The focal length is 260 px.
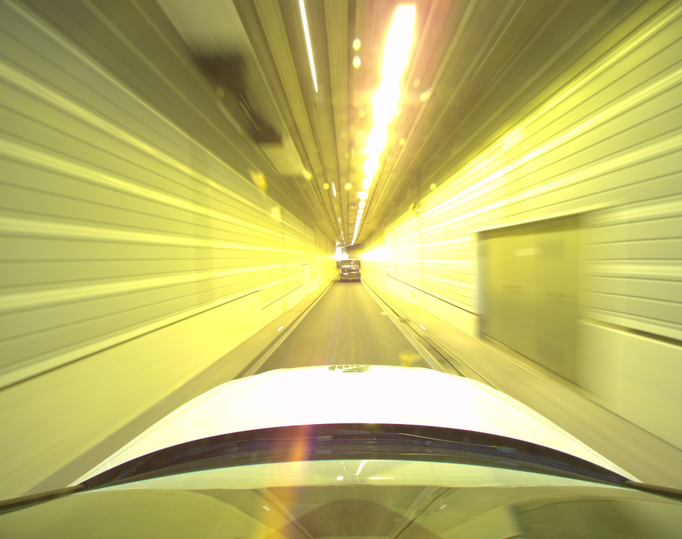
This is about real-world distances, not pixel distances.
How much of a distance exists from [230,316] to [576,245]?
5.36 meters

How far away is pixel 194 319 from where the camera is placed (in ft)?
12.2

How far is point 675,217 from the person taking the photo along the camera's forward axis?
203cm

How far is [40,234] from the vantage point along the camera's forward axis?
1887mm

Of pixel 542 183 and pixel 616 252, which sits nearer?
pixel 616 252

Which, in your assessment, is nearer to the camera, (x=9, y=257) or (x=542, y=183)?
(x=9, y=257)

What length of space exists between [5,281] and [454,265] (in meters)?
6.67

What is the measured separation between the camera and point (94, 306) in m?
2.25

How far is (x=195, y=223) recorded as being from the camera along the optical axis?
382cm

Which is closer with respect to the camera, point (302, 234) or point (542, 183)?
point (542, 183)

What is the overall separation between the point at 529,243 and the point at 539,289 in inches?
27.3

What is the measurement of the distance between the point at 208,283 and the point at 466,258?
5.09 meters

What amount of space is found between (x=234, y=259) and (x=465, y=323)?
203 inches

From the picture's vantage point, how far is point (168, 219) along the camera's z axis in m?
3.24

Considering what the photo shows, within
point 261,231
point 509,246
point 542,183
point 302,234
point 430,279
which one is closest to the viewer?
point 542,183

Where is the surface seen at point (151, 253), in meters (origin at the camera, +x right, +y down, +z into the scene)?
(-2.23, -0.16, 2.93)

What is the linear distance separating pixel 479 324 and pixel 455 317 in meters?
0.98

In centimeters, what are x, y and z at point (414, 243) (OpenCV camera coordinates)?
(264, -95, 986)

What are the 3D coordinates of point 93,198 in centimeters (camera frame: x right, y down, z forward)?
(-225, -61, 227)

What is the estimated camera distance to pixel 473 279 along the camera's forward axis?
539 cm

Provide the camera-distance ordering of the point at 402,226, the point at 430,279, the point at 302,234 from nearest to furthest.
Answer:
the point at 430,279, the point at 402,226, the point at 302,234

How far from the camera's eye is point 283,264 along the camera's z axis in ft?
29.3

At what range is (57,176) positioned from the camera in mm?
2010
